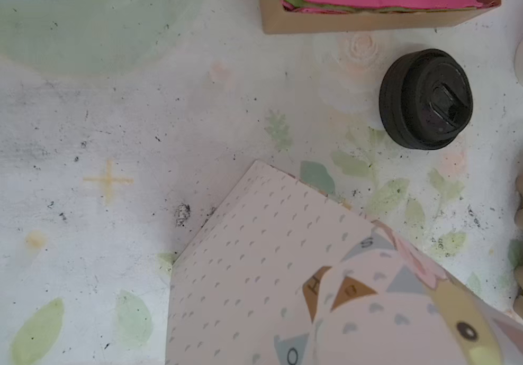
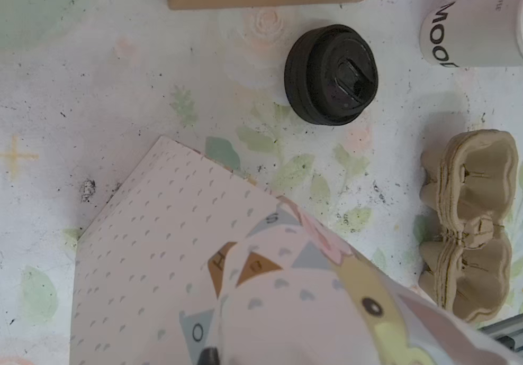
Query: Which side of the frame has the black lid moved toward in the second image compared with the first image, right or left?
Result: left
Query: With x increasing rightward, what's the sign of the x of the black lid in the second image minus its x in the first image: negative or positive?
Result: negative
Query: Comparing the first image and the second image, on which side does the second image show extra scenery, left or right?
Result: right
